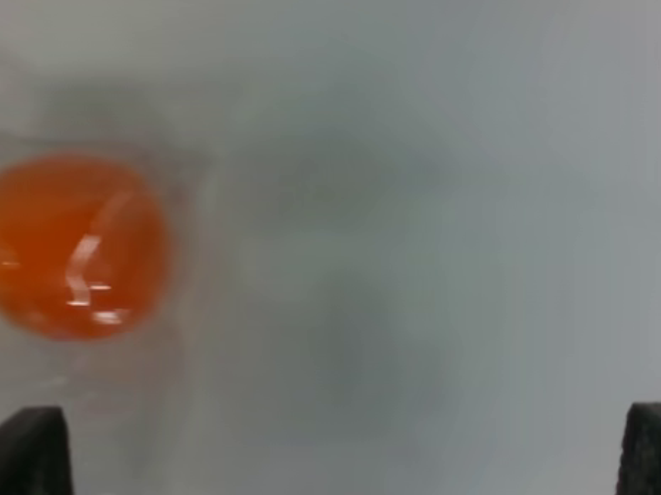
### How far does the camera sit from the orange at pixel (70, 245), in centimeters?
The distance between the lens and the orange at pixel (70, 245) is 32.7 centimeters.

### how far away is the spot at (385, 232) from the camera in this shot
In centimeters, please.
The estimated depth of the spot at (385, 232) from the camera is 36.1 centimeters.

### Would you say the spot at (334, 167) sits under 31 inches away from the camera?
yes

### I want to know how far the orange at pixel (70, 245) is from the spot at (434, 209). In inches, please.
The 3D distance between the orange at pixel (70, 245) and the spot at (434, 209) comes to 5.8 inches.

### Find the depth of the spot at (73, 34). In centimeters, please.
The spot at (73, 34) appears at a camera distance of 40.5 centimeters.

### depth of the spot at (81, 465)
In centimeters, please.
The spot at (81, 465) is at a depth of 38.4 centimeters.

